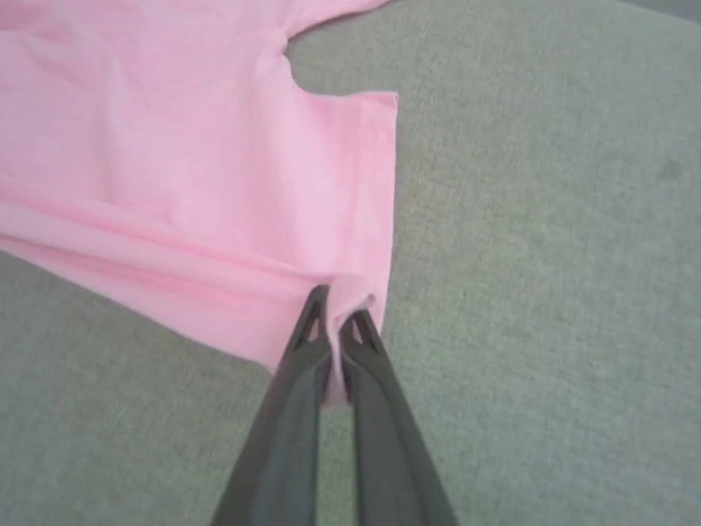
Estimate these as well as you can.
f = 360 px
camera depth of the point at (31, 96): 6.8 inches
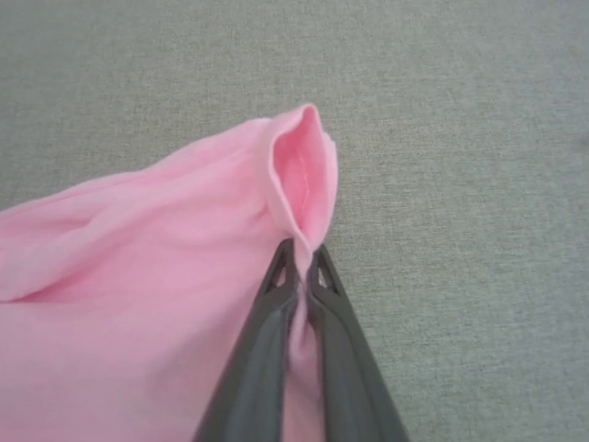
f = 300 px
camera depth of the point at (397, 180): 5.8 inches
